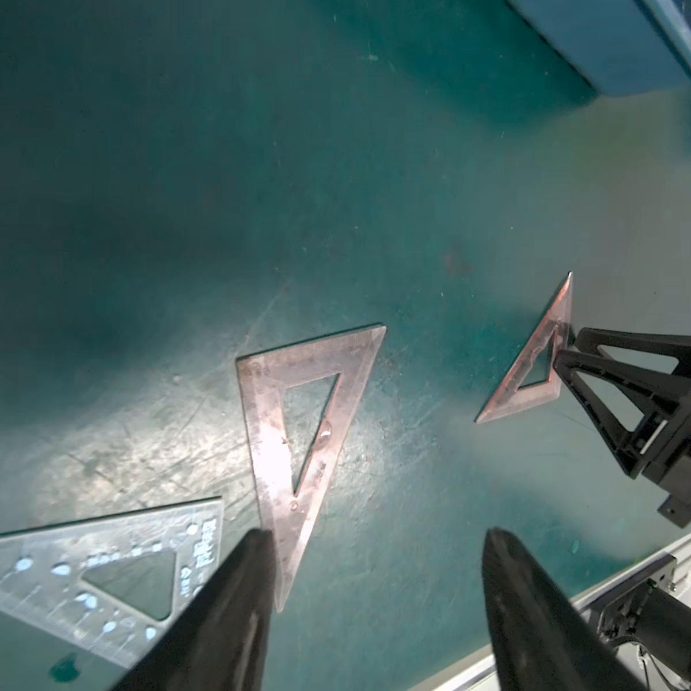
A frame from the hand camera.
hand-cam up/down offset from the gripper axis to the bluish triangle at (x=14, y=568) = 31 millimetres down
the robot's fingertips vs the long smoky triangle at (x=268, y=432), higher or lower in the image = Lower
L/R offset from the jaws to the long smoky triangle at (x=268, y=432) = 48 millimetres to the left
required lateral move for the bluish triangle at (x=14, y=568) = Left
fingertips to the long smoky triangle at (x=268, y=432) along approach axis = 67 millimetres
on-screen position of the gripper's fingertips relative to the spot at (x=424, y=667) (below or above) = Above
